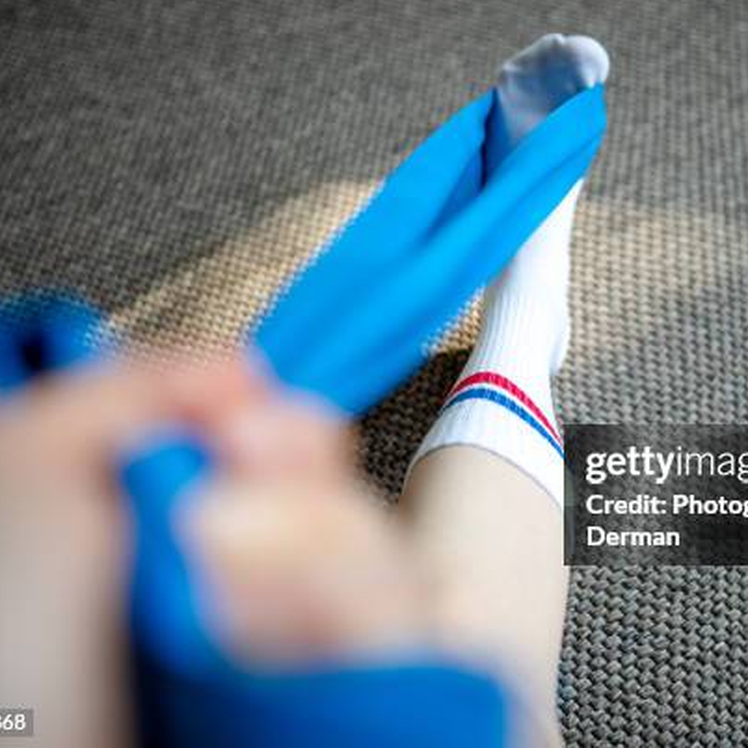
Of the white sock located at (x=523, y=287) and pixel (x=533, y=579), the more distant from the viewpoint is the white sock located at (x=523, y=287).
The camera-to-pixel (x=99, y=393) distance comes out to 866mm.
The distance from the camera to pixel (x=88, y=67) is 1392mm.
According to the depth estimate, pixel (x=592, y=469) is 1124mm from the camera.
